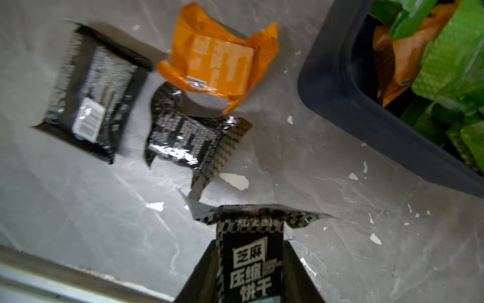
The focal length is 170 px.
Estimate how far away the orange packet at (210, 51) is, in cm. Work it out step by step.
True size ≈ 6.6 cm
Opposite edges: (173, 36), (264, 74)
Apparent size = √((264 − 173)² + (74 − 36)²) = 99 px
Depth = focal length × true size ÷ apparent size = 170 × 6.6 ÷ 99 = 11.3 cm
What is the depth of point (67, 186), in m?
0.14
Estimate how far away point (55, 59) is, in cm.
12.4
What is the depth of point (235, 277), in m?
0.07
